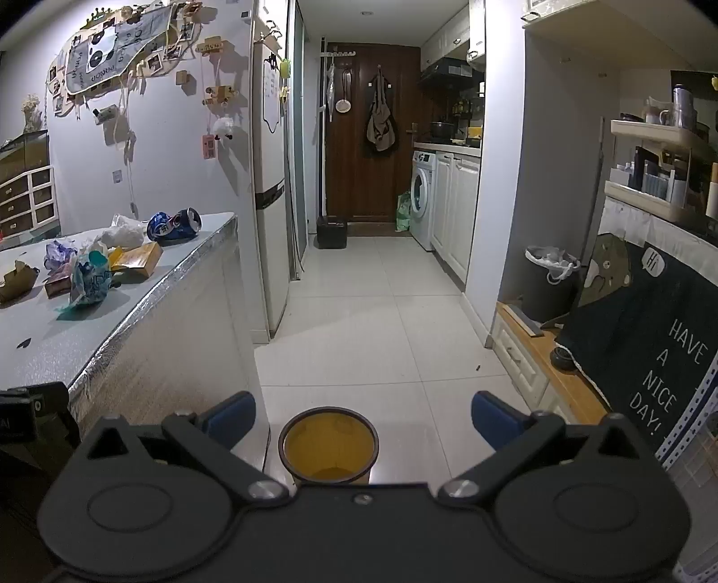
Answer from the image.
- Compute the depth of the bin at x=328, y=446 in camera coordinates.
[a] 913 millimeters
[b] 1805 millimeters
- a
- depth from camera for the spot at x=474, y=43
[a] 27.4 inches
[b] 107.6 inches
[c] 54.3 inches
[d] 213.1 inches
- c
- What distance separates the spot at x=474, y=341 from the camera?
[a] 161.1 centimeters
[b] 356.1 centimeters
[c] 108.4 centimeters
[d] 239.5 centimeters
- a
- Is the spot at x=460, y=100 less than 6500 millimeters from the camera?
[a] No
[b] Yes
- b
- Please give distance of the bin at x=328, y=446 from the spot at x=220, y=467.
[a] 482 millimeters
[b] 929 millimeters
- b
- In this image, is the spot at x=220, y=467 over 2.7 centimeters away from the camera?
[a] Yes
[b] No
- a
